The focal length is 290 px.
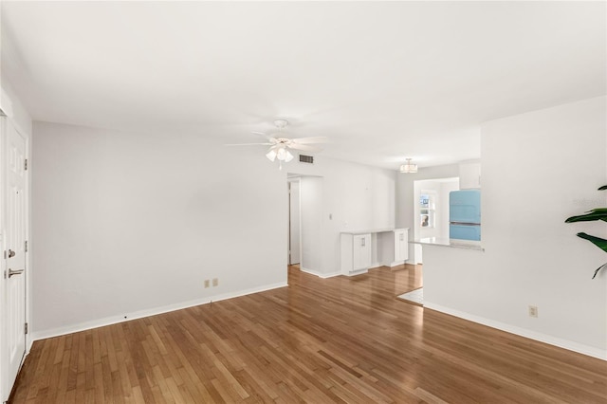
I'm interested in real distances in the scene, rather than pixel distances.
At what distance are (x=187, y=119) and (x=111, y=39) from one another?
5.60 feet

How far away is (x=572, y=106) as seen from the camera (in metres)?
3.07

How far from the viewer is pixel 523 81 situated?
8.14 ft

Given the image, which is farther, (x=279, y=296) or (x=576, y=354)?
(x=279, y=296)

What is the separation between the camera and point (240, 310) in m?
4.21

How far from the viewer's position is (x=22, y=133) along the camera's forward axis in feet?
9.38

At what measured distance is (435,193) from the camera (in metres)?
8.18

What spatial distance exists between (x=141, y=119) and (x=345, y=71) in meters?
2.58

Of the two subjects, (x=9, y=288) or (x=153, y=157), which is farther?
(x=153, y=157)

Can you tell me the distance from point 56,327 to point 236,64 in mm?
3820

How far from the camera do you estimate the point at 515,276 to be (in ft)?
11.4

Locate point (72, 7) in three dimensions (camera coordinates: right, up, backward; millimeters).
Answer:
(-1251, 1055, -1555)

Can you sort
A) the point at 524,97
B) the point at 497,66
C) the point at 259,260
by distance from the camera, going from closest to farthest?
the point at 497,66
the point at 524,97
the point at 259,260

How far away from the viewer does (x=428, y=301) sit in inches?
171

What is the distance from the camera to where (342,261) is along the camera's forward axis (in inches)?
253

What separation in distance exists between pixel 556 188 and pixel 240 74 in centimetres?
354

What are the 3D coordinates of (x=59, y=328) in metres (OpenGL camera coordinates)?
(-2.99, -1.55, -3.51)

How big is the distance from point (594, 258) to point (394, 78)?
280cm

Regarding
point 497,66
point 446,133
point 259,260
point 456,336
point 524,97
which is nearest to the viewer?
point 497,66

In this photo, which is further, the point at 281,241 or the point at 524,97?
the point at 281,241

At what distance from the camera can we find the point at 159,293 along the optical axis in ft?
13.7

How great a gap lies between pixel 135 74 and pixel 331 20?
1.67 meters

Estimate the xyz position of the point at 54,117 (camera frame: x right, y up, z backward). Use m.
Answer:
(-2.87, 0.98, -3.31)
